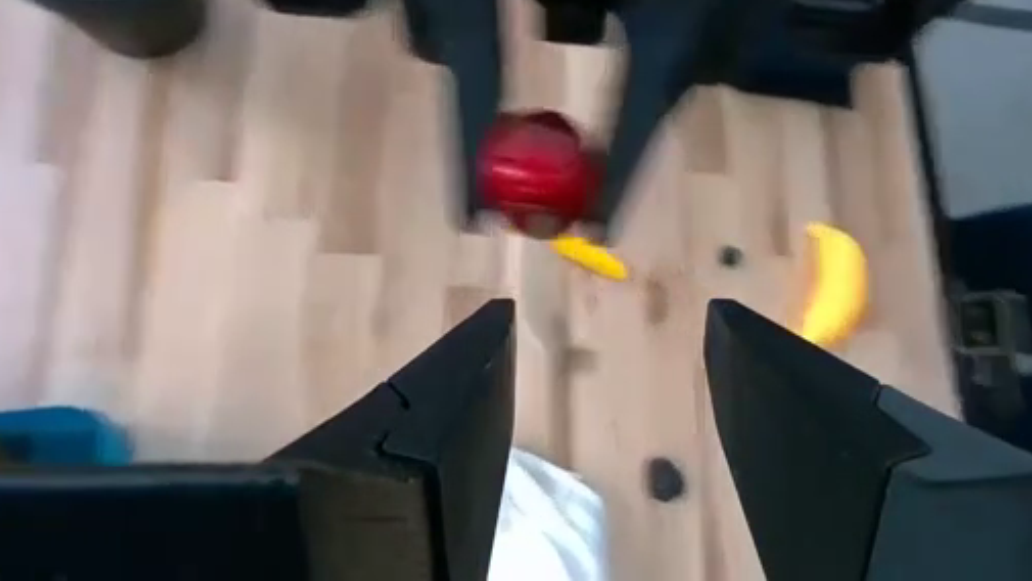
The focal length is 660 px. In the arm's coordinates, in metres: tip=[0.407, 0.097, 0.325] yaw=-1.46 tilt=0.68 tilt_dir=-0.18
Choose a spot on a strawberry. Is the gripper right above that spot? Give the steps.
Strawberry: at (532, 168)
Spot straight below the gripper: (458, 401)
Gap right in the image ≈ -0.015 m (measured parallel to the ground, though from here the point appears right of the landing spot)
Gap up in the image ≈ 0.028 m
Image right, in the arm's axes = (cos(yaw), sin(yaw)) = (cos(-1.46), sin(-1.46)) = (0.111, -0.994)
Image up, in the arm's axes = (-sin(yaw), cos(yaw)) = (0.994, 0.111)
Move = gap right × image right + gap up × image up = -0.015 × (0.111, -0.994) + 0.028 × (0.994, 0.111) = (0.026, 0.018) m
Target = tip + move = (0.407, 0.097) + (0.026, 0.018) = (0.433, 0.115) m
Length of the move = √(0.026² + 0.018²) = 0.032 m
Lined up (within 0.02 m)? 0.032 ≥ 0.02, so no
